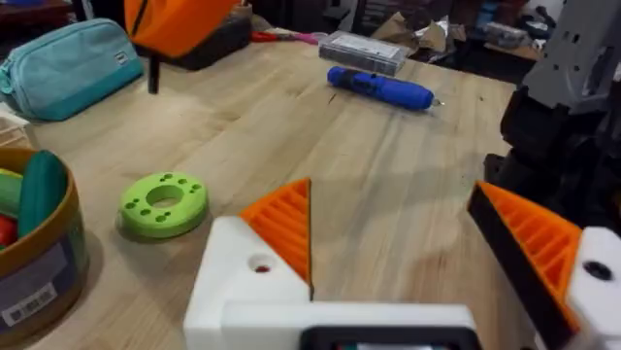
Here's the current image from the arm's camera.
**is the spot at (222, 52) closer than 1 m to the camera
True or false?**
true

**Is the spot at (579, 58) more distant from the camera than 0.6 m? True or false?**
false

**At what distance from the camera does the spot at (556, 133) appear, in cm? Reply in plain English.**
In camera coordinates, the spot at (556, 133) has a depth of 35.2 cm.

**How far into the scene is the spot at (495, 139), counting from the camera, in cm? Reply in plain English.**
The camera is separated from the spot at (495, 139) by 60.2 cm.

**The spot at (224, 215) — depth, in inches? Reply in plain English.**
The spot at (224, 215) has a depth from the camera of 15.5 in.

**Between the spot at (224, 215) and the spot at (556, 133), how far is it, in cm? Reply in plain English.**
A string stretched from the spot at (556, 133) to the spot at (224, 215) would measure 35.3 cm.

